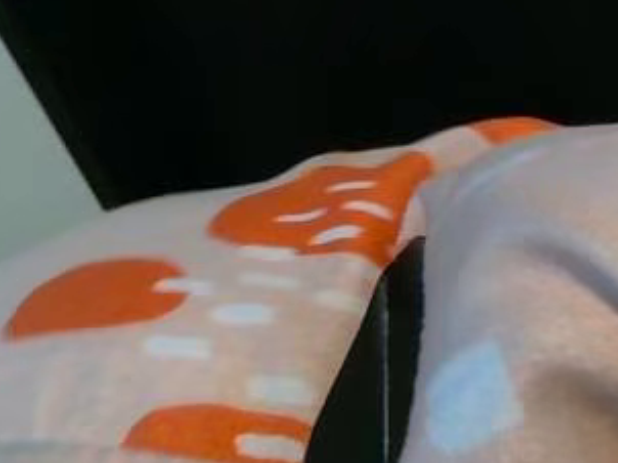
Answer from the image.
What's the range from the camera to the surface at [252, 326] in cm? Roughly is fine. Answer: 10 cm.
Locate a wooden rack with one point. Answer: I can't tell, because I don't see any wooden rack.
Locate a pink pillow with one point. Answer: [598, 367]
Need to know the nearer one: the surface at [267, 187] or the surface at [48, 390]. Answer: The surface at [48, 390].
